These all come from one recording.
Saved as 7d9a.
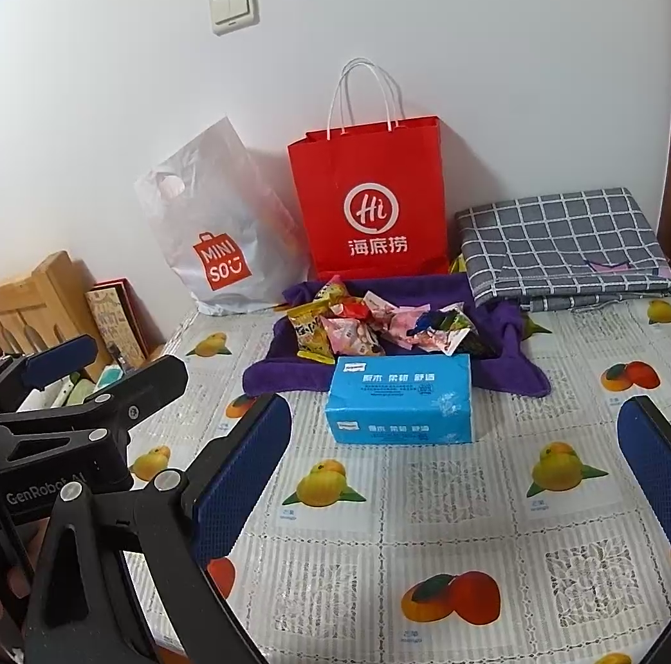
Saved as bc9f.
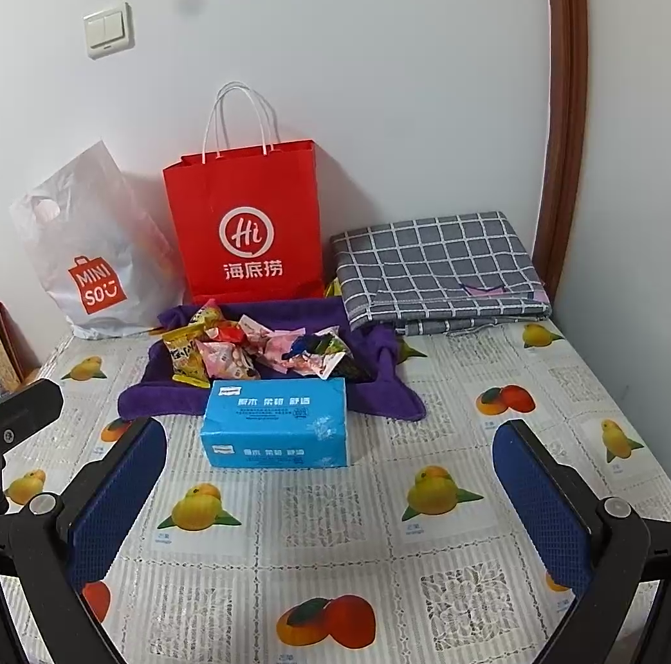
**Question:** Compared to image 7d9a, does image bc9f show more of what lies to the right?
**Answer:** Yes.

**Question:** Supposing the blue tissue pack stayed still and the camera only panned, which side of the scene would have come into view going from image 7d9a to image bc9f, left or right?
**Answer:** Right.

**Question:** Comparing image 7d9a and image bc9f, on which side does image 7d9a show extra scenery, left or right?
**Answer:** Left.

